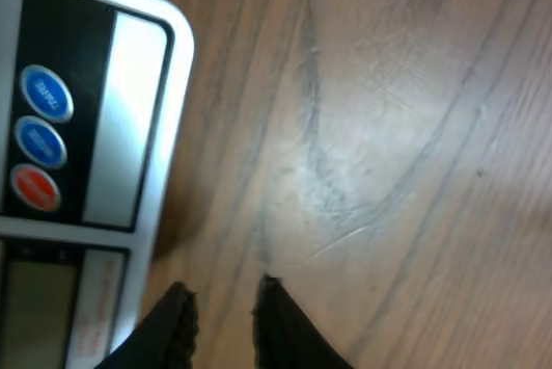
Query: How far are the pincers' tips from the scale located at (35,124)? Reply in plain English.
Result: The straight-line distance between the gripper tips and the scale located at (35,124) is 74 mm.
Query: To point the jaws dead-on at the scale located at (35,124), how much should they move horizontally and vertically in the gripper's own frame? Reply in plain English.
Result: In the gripper frame, pointing the fingers straight at the scale located at (35,124) calls for a shift of 55 mm to the left and 45 mm up.
